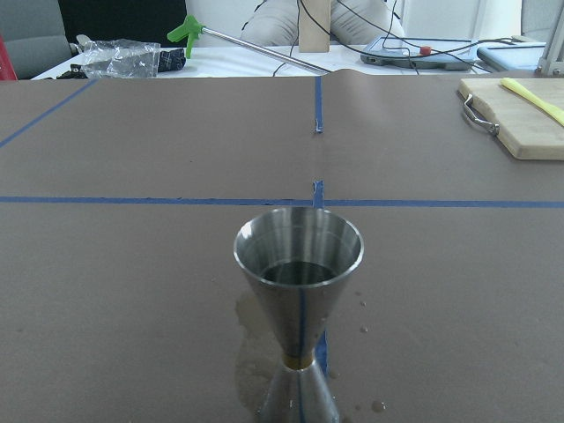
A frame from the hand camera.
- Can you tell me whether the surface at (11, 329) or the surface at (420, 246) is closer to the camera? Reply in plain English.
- The closer one is the surface at (11, 329).
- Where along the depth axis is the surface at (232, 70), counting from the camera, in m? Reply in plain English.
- Approximately 1.123 m.
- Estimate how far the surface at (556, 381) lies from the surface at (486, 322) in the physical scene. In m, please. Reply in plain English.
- Roughly 0.048 m.
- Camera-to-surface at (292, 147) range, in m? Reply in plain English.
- Looks like 0.485 m.
